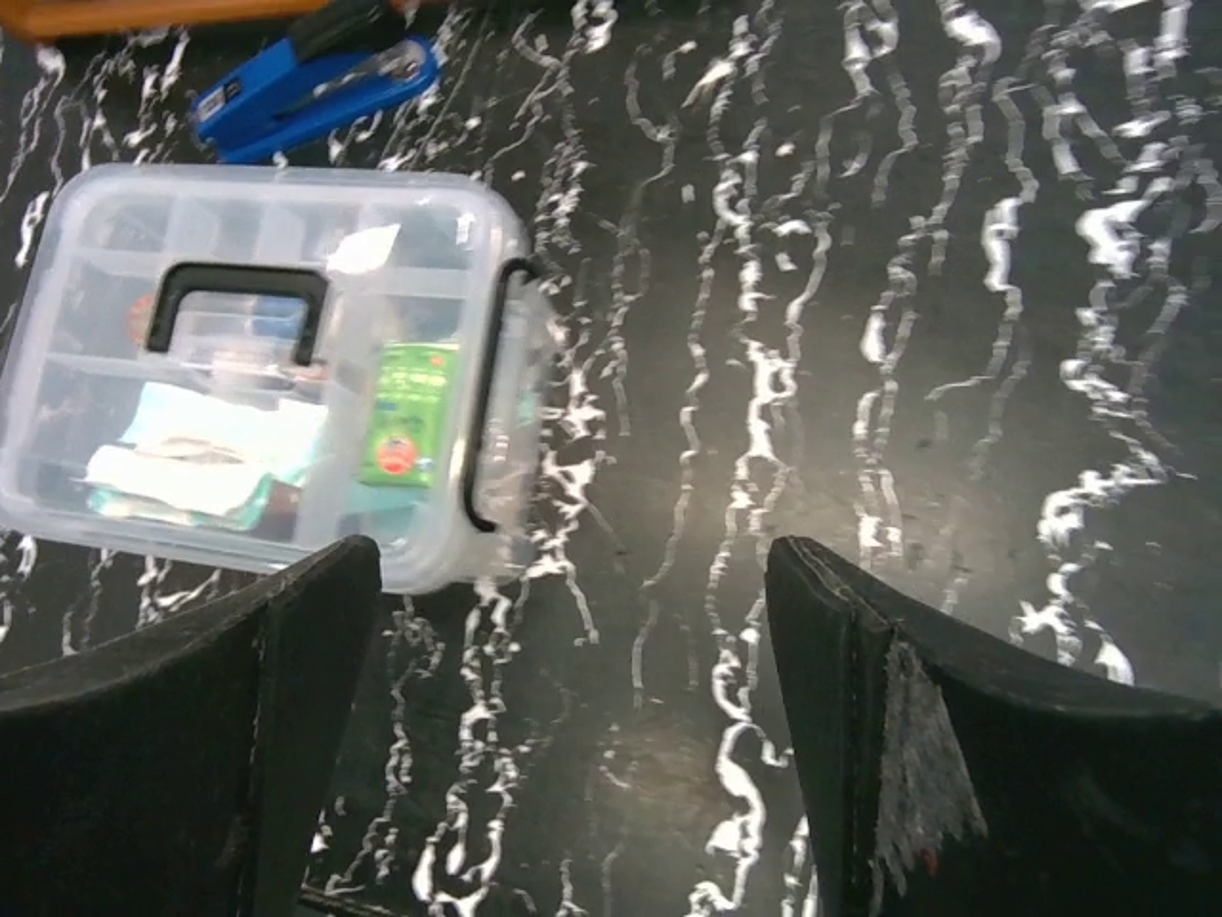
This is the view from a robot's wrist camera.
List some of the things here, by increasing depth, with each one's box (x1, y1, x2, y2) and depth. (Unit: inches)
green packet: [359, 342, 458, 487]; 11.5 in
clear plastic box: [0, 166, 556, 594]; 12.0 in
blue stapler: [193, 0, 439, 164]; 17.1 in

